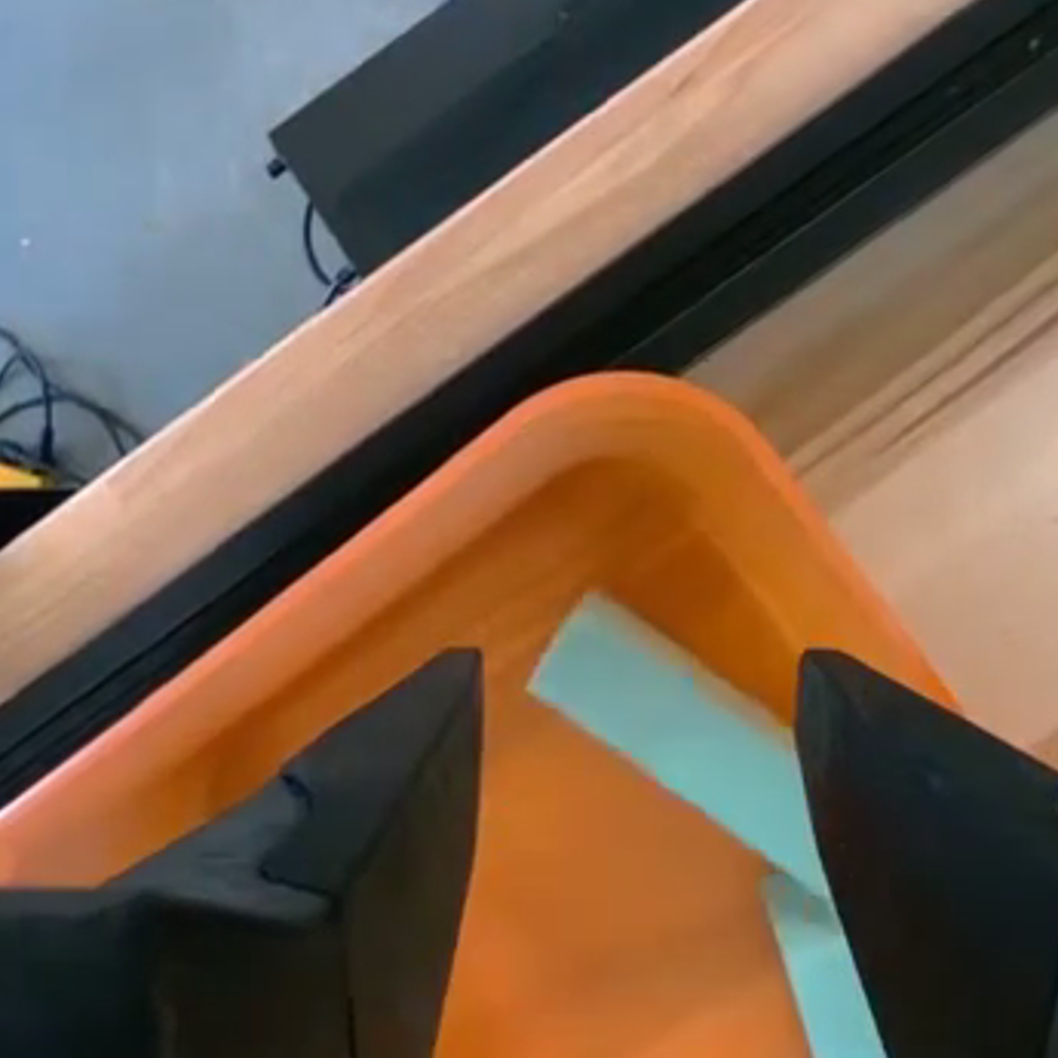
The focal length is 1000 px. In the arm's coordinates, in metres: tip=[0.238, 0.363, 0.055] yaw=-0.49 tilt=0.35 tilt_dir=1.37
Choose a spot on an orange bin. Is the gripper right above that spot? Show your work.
Orange bin: pixel (624, 492)
Going straight down, the gripper lands at: (660, 658)
Gap right in the image ≈ -0.006 m
Gap up in the image ≈ 0.025 m
Image right, in the arm's axes = (cos(yaw), sin(yaw)) = (cos(-0.49), sin(-0.49)) = (0.882, -0.471)
Image up, in the arm's axes = (-sin(yaw), cos(yaw)) = (0.471, 0.882)
Move = gap right × image right + gap up × image up = -0.006 × (0.882, -0.471) + 0.025 × (0.471, 0.882) = (0.006, 0.025) m
Target = tip + move = (0.238, 0.363) + (0.006, 0.025) = (0.244, 0.388) m
Distance to move = √(0.006² + 0.025²) = 0.026 m
Lined up (within 0.02 m)? 0.026 ≥ 0.02, so no
